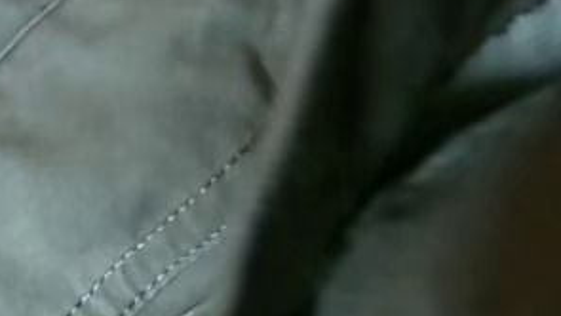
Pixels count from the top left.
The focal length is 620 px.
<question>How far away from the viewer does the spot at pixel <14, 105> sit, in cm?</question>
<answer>About 16.2 centimetres.</answer>
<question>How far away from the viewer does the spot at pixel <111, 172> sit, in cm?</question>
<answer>About 16.0 centimetres.</answer>
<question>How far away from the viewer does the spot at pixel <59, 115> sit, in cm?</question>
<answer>About 16.2 centimetres.</answer>
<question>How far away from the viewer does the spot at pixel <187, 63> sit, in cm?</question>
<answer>About 16.5 centimetres.</answer>
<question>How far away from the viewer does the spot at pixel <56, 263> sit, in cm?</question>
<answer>About 15.5 centimetres.</answer>
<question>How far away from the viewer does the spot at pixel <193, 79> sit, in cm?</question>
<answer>About 16.4 centimetres.</answer>
